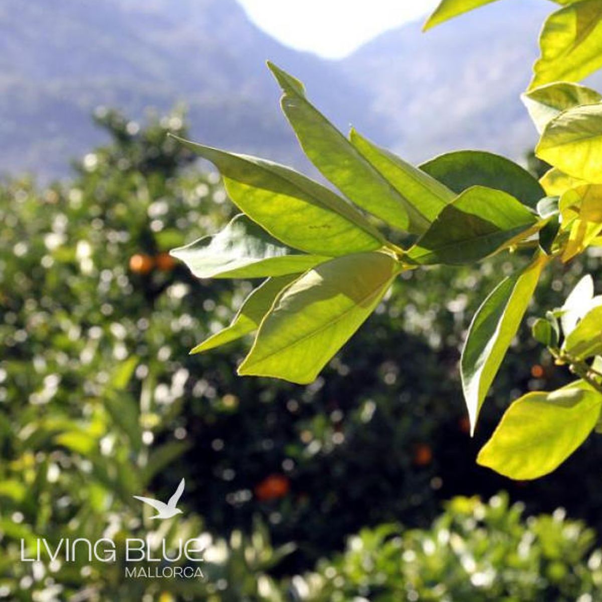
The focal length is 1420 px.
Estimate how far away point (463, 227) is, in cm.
58.5
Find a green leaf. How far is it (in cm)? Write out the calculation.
Position in the image: (291, 204)
Opposite edges: (181, 140), (374, 248)
Size in the image = √((374 - 181)² + (248 - 140)²) = 221 px
Real size ≈ 9.1 cm
Distance = focal length × real size / size in the image = 1420 × 9.1 / 221 = 58.5 cm
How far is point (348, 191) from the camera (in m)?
0.59
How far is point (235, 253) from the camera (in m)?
0.60
